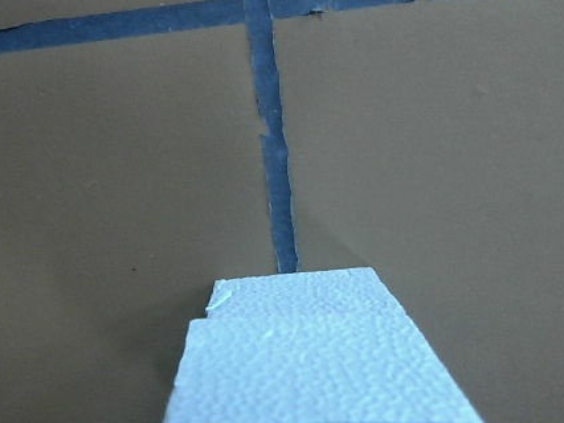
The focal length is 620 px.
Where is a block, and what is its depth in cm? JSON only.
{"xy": [299, 382], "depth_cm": 13.6}
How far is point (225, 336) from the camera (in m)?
0.16
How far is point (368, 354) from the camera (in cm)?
14.7
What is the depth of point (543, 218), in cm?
23.8
